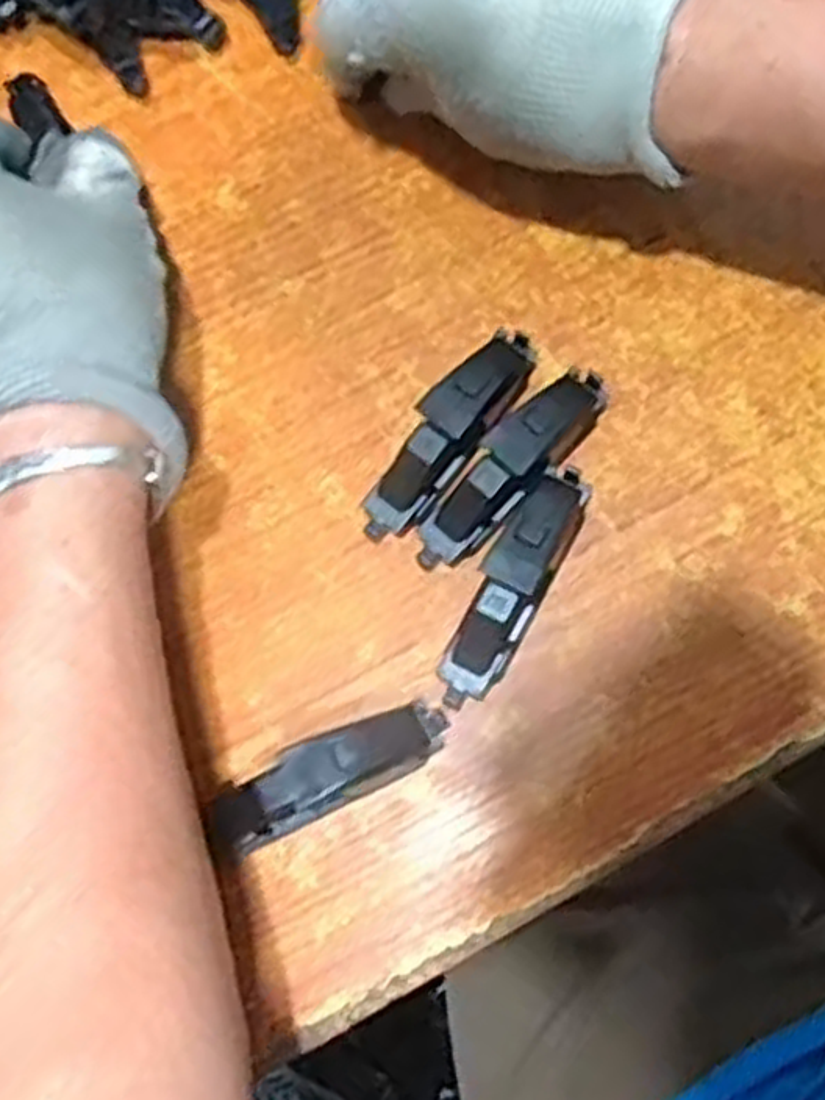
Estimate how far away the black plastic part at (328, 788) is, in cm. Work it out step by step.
Edges: (209, 831), (445, 714)
Real span ≈ 7.8 cm
Apparent span = √((445 - 209)² + (831 - 714)²) = 263 px
Focal length ≈ 1070 px
Distance from the camera = focal length · real span / apparent span = 1070 · 7.8 / 263 = 31.7 cm
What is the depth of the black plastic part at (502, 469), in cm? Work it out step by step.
Edges: (419, 560), (600, 378)
Real span ≈ 8.2 cm
Apparent span = √((600 - 419)² + (560 - 378)²) = 257 px
Distance from the camera = focal length · real span / apparent span = 1070 · 8.2 / 257 = 34.1 cm
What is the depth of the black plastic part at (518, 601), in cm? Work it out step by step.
Edges: (573, 468), (448, 706)
Real span ≈ 8.3 cm
Apparent span = √((573 - 448)² + (706 - 468)²) = 269 px
Distance from the camera = focal length · real span / apparent span = 1070 · 8.3 / 269 = 33.0 cm
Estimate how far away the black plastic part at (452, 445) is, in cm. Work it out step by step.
Edges: (521, 332), (365, 533)
Real span ≈ 8.2 cm
Apparent span = √((521 - 365)² + (533 - 332)²) = 254 px
Distance from the camera = focal length · real span / apparent span = 1070 · 8.2 / 254 = 34.5 cm
